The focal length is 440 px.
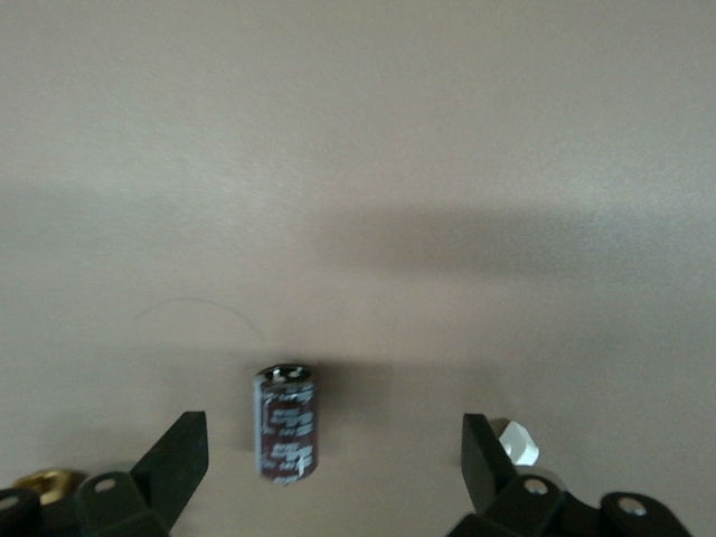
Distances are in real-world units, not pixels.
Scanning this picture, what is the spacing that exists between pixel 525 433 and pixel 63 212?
9.77 inches

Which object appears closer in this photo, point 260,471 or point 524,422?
point 260,471

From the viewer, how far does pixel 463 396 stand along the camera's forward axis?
8.59 inches

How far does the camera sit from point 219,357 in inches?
8.58

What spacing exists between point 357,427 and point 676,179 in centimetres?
19.6

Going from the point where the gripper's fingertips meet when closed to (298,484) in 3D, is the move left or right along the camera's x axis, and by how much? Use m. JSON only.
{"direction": "left", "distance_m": 0.023}

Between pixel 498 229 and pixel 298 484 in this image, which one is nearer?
pixel 498 229

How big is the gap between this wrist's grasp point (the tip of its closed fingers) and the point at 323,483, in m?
0.08

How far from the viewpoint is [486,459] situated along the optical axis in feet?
0.39

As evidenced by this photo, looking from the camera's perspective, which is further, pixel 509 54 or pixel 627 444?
pixel 627 444

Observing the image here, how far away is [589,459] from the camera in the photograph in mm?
222

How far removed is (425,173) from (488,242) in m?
0.04

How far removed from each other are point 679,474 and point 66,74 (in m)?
0.36

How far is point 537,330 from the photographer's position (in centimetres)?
21.3

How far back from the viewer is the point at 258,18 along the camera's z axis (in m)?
0.20

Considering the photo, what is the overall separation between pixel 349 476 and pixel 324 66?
0.20m

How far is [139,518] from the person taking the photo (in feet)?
0.28

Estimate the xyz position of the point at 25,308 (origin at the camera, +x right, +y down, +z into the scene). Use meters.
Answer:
(-0.168, 0.018, 0.215)

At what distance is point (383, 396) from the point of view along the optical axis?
8.63 inches

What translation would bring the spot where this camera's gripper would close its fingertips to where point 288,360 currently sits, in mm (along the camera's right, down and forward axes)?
(-27, -18, 54)

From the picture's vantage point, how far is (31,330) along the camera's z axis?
0.22 m

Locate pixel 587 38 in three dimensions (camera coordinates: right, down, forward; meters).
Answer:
(0.102, -0.106, 0.194)

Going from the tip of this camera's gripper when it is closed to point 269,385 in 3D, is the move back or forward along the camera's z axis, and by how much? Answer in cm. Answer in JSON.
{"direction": "forward", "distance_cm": 3.1}

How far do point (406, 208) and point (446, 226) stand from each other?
0.069 feet

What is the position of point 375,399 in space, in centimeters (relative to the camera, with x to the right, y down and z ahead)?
(0.7, 6.4, 22.0)
